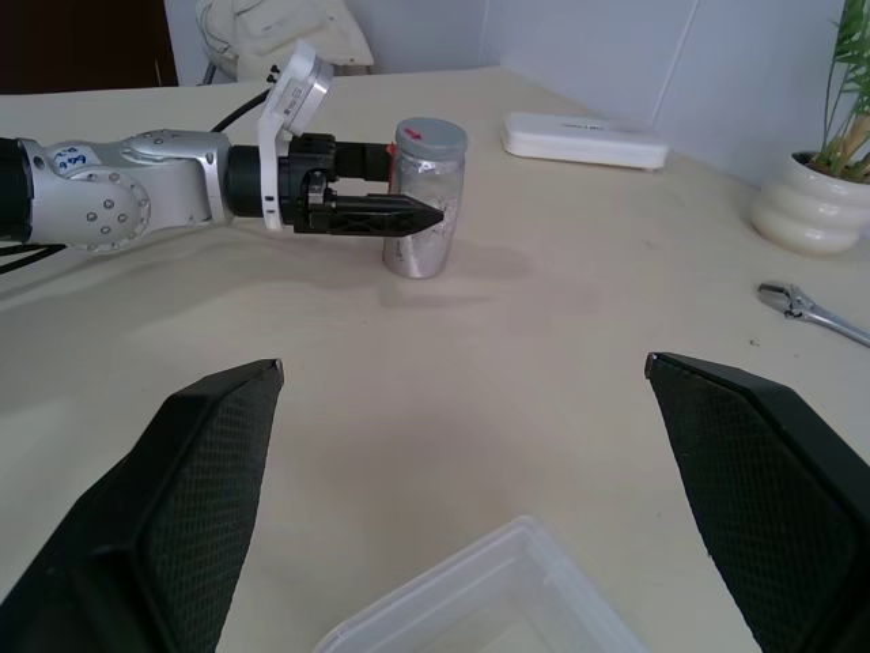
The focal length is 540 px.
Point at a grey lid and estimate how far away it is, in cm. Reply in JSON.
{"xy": [430, 139], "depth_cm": 36.9}
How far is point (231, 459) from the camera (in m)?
0.076
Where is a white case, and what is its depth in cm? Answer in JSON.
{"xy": [530, 139], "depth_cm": 67.0}
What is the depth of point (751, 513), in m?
0.072
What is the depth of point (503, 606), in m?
0.237
